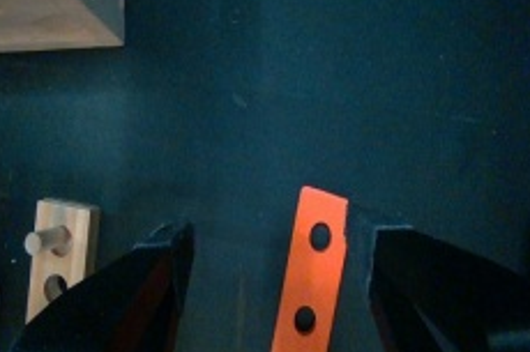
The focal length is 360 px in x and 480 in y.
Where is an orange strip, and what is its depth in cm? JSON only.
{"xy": [314, 277], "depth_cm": 19.2}
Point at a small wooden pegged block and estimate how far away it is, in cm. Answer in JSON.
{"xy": [61, 247], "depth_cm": 18.8}
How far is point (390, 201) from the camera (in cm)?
18.9
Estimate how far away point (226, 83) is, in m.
0.195
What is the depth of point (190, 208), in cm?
19.7
